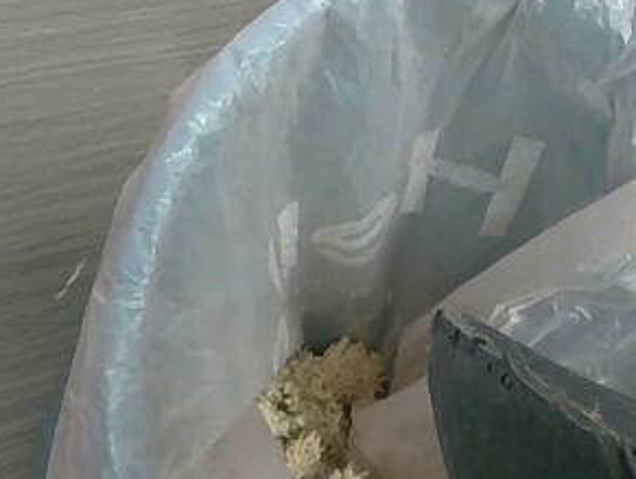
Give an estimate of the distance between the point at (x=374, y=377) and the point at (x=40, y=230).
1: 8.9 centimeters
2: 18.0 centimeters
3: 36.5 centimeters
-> 2
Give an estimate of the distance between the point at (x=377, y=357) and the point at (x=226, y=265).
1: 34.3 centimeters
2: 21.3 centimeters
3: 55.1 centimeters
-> 2
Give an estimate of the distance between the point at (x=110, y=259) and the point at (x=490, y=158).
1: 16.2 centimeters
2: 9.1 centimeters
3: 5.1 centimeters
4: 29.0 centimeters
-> 1
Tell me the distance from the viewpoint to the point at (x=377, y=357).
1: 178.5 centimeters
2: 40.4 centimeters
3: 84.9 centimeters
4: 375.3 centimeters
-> 2
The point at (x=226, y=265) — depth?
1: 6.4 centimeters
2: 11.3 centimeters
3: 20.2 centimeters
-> 3
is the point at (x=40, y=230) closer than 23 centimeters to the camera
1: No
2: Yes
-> 1
